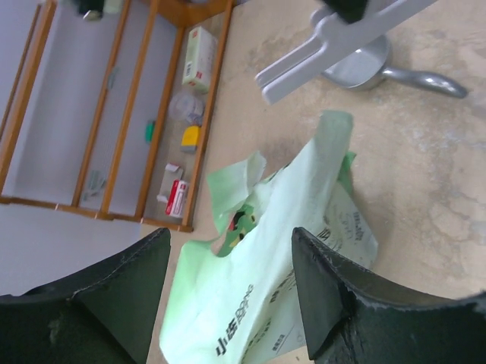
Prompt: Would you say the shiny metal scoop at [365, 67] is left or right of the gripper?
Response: Right

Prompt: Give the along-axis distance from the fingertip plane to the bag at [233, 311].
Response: 0.8 cm

